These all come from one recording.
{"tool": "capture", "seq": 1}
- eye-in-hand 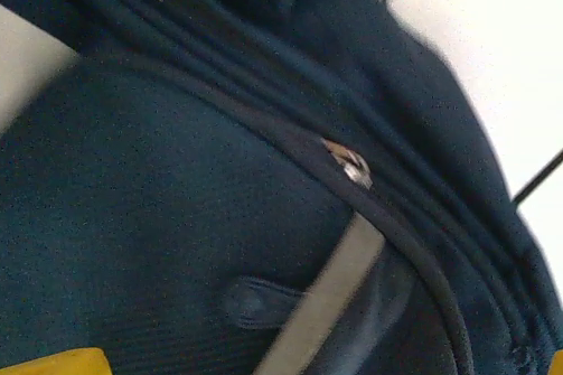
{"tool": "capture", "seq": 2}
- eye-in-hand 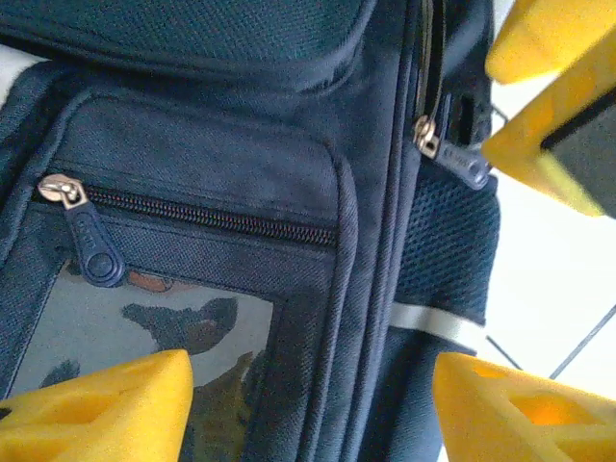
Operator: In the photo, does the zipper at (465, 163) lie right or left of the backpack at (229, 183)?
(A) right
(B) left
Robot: A
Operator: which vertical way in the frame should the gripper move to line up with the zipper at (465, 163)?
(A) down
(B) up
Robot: B
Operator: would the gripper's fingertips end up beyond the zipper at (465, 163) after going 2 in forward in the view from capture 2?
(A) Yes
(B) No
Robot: B
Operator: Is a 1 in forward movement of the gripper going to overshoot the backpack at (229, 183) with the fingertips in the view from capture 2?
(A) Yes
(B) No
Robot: B
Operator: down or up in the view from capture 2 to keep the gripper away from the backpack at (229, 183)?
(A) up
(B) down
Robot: B
